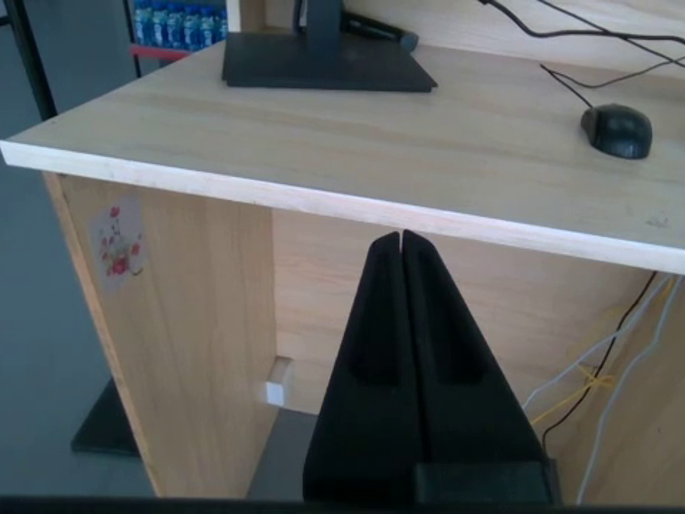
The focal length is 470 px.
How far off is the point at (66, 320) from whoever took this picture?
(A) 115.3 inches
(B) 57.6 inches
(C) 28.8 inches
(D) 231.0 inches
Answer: (B) 57.6 inches
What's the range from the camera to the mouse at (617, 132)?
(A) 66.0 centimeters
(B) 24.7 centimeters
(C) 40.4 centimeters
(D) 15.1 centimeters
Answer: (C) 40.4 centimeters
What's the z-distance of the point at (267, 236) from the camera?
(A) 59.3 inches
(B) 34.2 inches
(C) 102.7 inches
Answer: (B) 34.2 inches
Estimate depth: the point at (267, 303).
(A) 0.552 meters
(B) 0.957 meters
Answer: (B) 0.957 meters
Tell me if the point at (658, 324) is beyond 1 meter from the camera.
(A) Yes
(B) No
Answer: (B) No
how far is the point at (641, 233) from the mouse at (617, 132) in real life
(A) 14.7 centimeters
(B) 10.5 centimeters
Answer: (A) 14.7 centimeters
